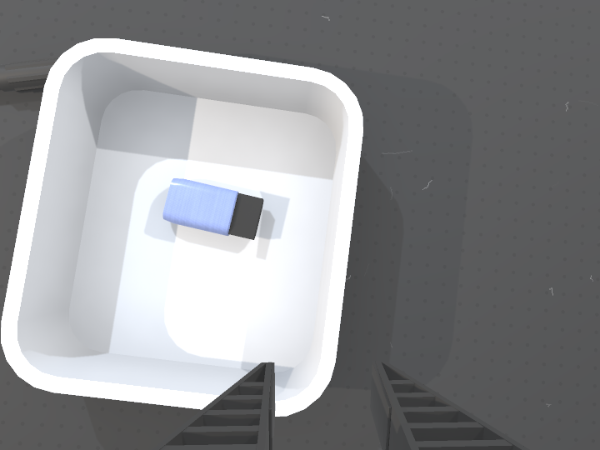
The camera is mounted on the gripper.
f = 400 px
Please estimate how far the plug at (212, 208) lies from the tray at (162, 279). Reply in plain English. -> Somewhere around 52 mm.
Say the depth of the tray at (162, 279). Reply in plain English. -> Depth: 232 mm.
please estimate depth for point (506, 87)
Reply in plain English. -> Somewhere near 254 mm.
